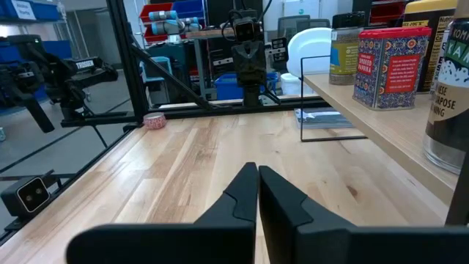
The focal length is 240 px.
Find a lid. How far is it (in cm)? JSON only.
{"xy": [349, 19], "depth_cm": 34.3}
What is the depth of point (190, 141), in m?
0.594
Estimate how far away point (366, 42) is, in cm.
26.0
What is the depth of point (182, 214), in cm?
35.0
